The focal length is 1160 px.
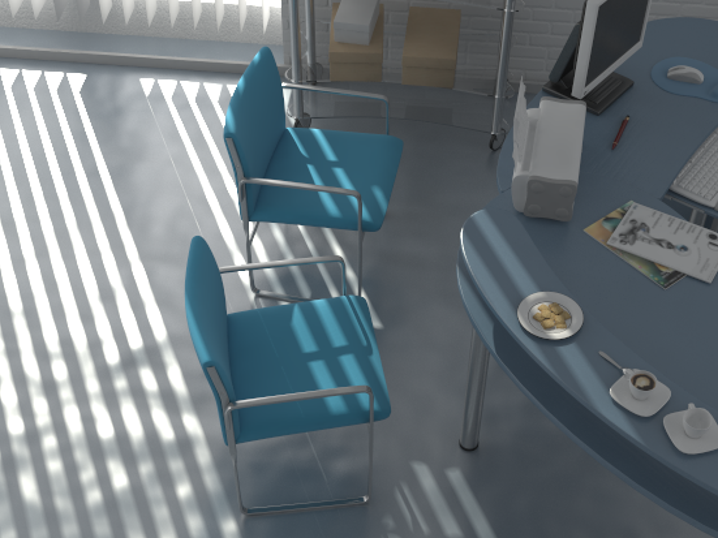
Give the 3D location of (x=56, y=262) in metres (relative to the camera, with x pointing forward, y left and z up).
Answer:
(4.24, 1.11, 0.02)

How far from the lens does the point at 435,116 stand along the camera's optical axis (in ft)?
15.3

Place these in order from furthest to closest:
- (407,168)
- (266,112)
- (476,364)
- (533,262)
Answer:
(407,168) > (266,112) > (476,364) > (533,262)

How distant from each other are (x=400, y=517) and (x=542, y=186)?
42.5 inches

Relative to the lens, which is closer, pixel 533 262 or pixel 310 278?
pixel 533 262

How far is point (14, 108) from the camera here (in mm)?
4901

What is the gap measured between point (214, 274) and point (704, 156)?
5.01ft

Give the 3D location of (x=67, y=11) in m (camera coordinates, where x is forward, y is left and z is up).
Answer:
(5.24, 1.30, 1.15)

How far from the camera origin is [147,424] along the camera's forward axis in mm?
3710

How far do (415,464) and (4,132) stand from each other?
233 centimetres

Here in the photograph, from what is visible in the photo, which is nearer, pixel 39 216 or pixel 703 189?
pixel 703 189

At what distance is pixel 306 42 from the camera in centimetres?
473

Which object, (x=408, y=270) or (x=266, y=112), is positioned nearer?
(x=266, y=112)

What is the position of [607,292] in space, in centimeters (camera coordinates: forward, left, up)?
(308, -66, -6)

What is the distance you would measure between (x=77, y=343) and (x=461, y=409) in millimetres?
1333

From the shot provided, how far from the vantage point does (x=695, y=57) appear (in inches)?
152

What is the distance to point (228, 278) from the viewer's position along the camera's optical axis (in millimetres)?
4188

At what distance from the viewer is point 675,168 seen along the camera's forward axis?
3.44 metres

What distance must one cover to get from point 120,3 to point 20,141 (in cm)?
85

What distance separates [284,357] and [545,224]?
0.85m

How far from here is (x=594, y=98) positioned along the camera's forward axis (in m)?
3.66

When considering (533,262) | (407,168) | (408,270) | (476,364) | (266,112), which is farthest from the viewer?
(407,168)

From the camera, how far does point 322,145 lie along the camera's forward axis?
4088mm
